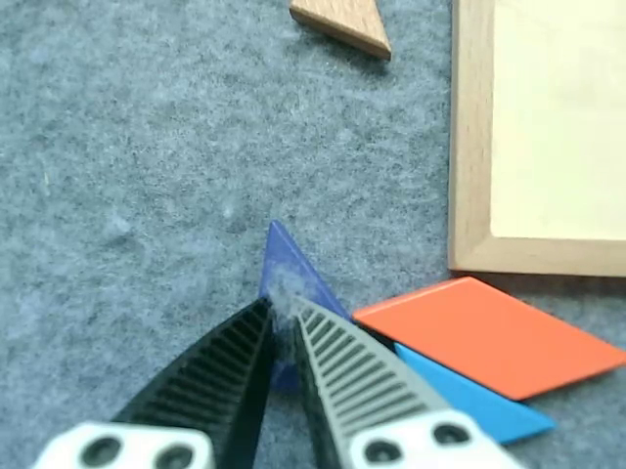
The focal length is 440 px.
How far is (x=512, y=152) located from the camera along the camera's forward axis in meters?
0.127

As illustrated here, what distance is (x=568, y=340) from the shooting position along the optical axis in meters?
0.117

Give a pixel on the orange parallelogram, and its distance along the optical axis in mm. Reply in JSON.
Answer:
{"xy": [490, 337], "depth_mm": 118}

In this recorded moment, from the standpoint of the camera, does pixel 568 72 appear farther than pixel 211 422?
Yes

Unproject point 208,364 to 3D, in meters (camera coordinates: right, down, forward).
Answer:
(-0.023, 0.028, 0.096)

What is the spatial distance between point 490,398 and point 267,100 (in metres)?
0.106

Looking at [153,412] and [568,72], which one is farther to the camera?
[568,72]

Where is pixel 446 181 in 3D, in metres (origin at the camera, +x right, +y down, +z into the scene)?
(0.039, -0.016, 0.130)

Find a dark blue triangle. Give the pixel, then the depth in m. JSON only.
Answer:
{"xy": [284, 264], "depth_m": 0.125}

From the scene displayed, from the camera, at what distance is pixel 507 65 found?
129mm

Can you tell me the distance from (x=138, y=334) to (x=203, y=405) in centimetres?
5.7

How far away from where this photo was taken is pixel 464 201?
0.121 m

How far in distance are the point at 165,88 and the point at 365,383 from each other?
0.107m

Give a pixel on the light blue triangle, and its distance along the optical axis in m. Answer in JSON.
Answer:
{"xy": [460, 397], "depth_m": 0.118}

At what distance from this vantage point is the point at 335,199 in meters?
0.132

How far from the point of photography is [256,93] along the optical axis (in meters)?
0.136

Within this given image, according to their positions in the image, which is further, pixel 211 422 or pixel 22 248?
pixel 22 248

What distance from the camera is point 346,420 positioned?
0.080 meters

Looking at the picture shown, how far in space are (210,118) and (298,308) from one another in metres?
0.065

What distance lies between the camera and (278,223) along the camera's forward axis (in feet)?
0.428
